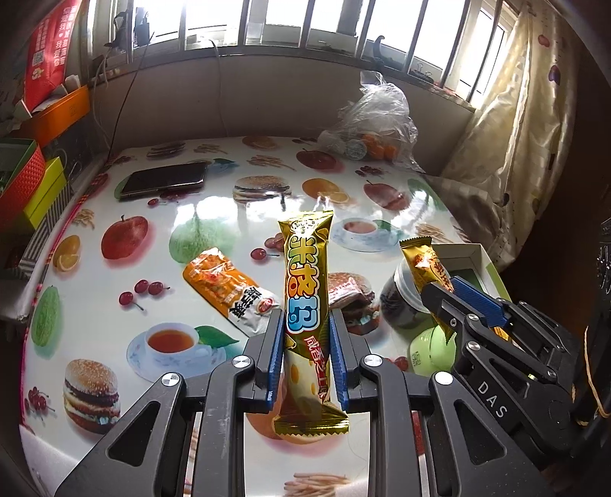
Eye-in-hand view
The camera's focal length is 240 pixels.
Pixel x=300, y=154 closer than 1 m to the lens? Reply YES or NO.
YES

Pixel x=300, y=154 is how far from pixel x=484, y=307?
0.436 m

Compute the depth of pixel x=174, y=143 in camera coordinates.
0.440 m

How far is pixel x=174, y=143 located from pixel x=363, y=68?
0.488 m

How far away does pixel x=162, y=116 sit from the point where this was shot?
0.410 m

